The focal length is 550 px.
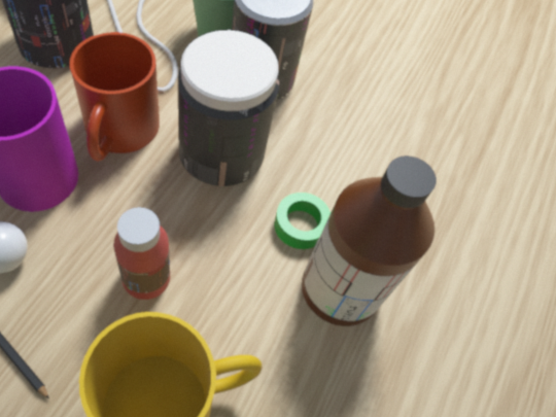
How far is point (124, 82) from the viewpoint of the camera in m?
0.55

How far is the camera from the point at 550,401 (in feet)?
1.53

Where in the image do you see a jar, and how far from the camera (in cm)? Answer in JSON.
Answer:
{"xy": [226, 106], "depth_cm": 42.8}

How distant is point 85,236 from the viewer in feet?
1.56

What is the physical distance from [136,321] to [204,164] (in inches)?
7.15

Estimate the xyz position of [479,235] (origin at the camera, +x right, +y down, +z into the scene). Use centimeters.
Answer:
(18.8, 2.5, 53.9)

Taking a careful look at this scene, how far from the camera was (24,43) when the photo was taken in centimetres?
54.1

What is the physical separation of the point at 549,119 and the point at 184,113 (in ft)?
1.34

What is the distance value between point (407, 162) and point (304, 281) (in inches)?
6.51

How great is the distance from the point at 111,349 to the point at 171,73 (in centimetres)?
33.1

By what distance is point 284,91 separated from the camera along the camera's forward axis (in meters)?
0.58

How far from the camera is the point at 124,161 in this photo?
1.718 feet

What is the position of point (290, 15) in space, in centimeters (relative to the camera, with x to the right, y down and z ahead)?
(1.1, -17.3, 49.8)

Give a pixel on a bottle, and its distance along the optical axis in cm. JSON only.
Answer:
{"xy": [371, 242], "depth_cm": 36.3}

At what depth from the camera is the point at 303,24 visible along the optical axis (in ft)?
1.68

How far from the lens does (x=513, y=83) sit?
652 mm
